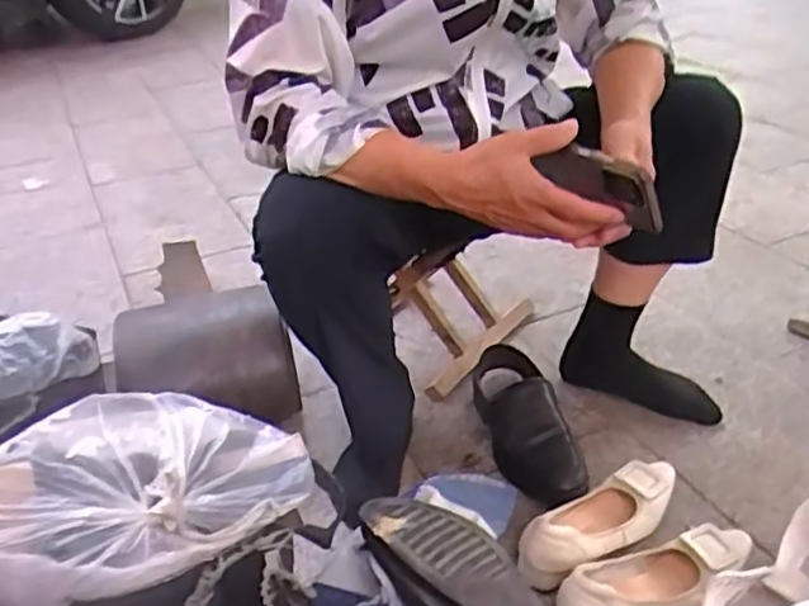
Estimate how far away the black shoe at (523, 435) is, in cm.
105.8
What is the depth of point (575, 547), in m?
0.894
